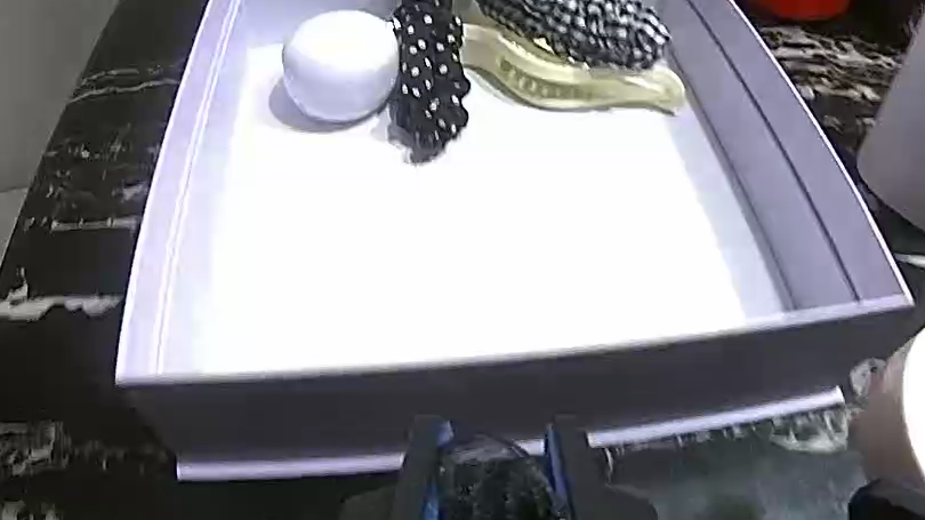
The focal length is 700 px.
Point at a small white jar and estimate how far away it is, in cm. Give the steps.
Position in the image: (339, 68)
Opposite edges: (282, 68), (397, 68)
Span in the image = 397 - 282 = 115 px
Real span ≈ 4.8 cm
Distance from the camera = focal length · real span / span in the image = 700 · 4.8 / 115 = 29.2 cm
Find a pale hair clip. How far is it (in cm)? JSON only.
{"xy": [579, 82], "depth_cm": 29.4}
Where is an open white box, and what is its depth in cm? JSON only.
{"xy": [511, 368], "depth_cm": 16.9}
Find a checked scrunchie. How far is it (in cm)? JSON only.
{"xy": [568, 8], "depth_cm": 27.6}
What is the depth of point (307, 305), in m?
0.236
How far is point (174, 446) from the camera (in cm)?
18.3
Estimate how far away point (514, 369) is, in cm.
16.9
